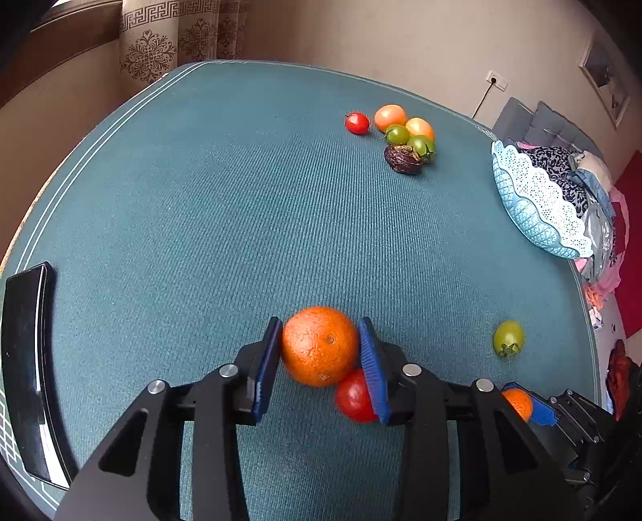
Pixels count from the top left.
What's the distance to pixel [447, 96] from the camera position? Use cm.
113.0 cm
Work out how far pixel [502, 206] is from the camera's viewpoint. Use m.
0.262 m
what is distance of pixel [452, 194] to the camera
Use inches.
9.4 in
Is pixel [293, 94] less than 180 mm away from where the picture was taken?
no
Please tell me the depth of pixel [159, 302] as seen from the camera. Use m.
0.120 m
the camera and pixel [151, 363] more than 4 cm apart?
yes
